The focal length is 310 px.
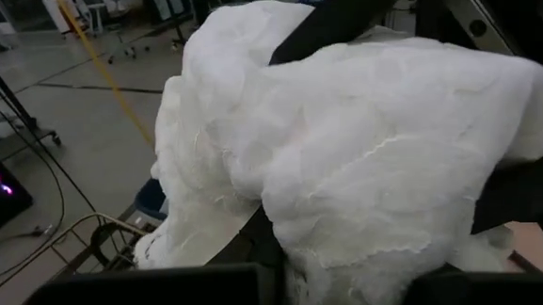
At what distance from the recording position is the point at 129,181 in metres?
2.18

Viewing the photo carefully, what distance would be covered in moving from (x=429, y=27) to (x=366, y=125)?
0.283 ft

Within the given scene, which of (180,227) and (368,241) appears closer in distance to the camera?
(368,241)

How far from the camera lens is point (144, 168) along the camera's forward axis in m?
2.30

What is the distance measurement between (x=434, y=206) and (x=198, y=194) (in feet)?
0.23

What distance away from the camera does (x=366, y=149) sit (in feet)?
0.21

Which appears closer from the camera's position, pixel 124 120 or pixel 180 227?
pixel 180 227

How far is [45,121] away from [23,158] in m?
0.81

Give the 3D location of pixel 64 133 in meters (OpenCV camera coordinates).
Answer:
(-2.047, -0.191, 3.054)

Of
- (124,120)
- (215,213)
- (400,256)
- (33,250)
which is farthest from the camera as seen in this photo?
(124,120)

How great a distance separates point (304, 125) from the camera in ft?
0.24

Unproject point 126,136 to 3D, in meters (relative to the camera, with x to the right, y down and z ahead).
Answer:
(-1.315, -0.149, 2.799)

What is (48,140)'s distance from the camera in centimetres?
292.9

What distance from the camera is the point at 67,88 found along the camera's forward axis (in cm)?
421.9

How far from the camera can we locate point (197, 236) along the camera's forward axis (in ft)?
0.34

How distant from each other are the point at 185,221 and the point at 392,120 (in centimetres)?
7.5

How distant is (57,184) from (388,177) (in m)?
2.73

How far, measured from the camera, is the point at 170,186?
0.11 meters

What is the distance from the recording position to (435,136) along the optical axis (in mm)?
62

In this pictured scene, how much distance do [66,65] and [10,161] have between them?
2468 mm

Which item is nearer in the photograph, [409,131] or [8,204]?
[409,131]

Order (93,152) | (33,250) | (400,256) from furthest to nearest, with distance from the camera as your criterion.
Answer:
(93,152) > (33,250) > (400,256)

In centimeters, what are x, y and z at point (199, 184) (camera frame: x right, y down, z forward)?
(-2.4, 1.0, 10.0)
